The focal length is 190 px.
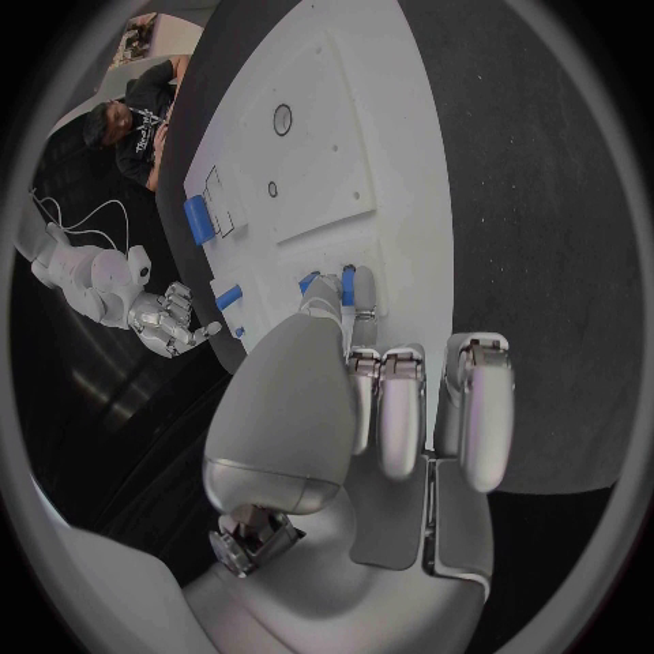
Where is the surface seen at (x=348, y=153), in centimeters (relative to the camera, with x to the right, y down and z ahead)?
(1.3, -9.3, 10.1)

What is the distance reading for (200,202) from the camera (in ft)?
0.708

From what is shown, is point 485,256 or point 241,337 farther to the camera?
point 241,337

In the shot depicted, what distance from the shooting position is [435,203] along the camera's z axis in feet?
0.309

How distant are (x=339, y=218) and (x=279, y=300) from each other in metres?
0.125

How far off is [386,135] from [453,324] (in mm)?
120

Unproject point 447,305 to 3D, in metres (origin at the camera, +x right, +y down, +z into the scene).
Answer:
(0.089, -0.012, 0.118)

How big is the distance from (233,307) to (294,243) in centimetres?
17.6

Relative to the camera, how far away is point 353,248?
132mm

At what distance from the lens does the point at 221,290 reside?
0.944ft

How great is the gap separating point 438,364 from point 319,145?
17.2 cm

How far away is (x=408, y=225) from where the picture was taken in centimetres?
11.1

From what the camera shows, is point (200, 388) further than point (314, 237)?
Yes

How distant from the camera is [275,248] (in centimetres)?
18.8

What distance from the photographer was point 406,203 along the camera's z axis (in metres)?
0.104

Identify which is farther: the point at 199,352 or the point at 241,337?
the point at 199,352

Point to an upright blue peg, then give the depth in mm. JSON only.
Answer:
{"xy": [349, 285], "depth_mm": 133}

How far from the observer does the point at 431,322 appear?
131 mm
